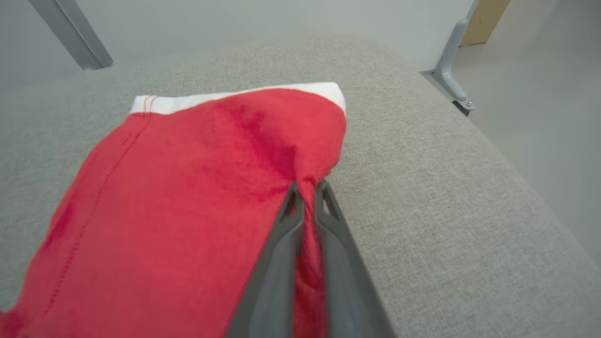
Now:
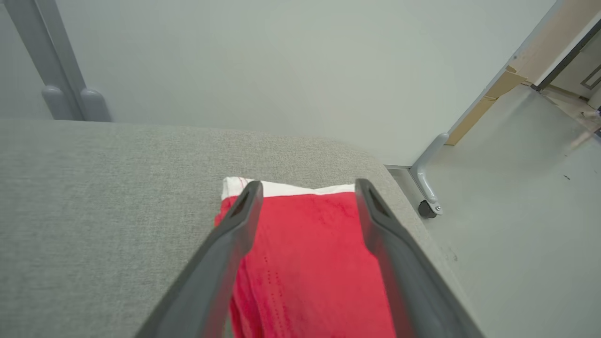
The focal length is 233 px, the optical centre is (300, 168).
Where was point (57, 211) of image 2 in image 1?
[118, 99]
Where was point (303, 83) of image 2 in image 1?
out of view
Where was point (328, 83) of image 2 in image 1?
out of view
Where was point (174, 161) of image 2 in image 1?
[196, 60]
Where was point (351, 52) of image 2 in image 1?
out of view
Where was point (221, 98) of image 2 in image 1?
[233, 36]
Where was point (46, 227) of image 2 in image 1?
[112, 108]
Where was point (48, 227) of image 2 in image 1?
[114, 108]
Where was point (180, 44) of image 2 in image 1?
out of view
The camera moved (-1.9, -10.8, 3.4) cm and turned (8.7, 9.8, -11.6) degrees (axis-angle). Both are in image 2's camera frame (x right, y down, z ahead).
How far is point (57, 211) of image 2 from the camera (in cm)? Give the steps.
In image 1: (118, 99)
Lens distortion: too large to triangulate
Estimated depth ≈ 16.8 cm
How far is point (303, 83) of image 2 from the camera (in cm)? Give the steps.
In image 1: out of view, so can't triangulate
Estimated depth ≈ 54.7 cm
